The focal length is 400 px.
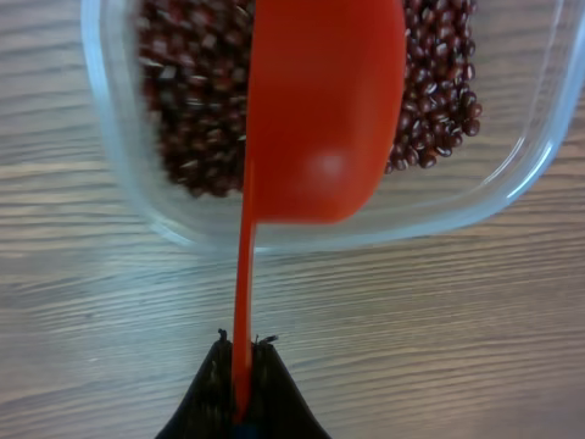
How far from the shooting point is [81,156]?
0.625 ft

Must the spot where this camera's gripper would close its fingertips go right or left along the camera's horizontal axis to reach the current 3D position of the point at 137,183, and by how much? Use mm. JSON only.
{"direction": "left", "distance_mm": 73}

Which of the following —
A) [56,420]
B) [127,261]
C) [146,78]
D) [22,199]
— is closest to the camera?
[146,78]

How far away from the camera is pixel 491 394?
34.7 centimetres

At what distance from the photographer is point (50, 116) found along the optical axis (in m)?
0.18

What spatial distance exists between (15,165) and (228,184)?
11.6 cm

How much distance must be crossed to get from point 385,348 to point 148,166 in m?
0.21

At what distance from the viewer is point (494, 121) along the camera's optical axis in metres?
0.23

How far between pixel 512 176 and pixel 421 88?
10.8 cm

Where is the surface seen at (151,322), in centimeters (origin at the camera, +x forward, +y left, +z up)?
(24.9, 9.2, -6.7)

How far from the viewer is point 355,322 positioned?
0.28 metres

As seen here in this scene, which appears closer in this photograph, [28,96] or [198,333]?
[28,96]

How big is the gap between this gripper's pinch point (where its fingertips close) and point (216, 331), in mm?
177

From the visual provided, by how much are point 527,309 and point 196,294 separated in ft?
0.78

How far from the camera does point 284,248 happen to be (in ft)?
0.79

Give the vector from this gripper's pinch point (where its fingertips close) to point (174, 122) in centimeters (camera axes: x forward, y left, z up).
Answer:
(5.1, 3.5, 7.1)

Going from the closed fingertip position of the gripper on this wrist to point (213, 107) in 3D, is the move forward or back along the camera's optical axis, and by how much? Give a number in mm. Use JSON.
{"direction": "forward", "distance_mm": 53}

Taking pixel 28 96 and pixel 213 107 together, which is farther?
pixel 28 96

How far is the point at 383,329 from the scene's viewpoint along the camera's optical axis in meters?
0.29

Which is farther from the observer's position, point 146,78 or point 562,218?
point 562,218

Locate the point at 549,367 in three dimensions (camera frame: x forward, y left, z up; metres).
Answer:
(0.343, -0.207, -0.121)

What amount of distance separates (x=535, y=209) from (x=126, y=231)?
249mm

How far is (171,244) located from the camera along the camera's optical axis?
224mm

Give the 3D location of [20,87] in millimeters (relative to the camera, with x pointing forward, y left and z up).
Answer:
(170, 126, 62)

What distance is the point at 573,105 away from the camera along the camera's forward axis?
23.1cm

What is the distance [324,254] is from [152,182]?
4.38 inches

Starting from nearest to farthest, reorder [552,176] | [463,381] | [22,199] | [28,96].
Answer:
[28,96], [22,199], [552,176], [463,381]
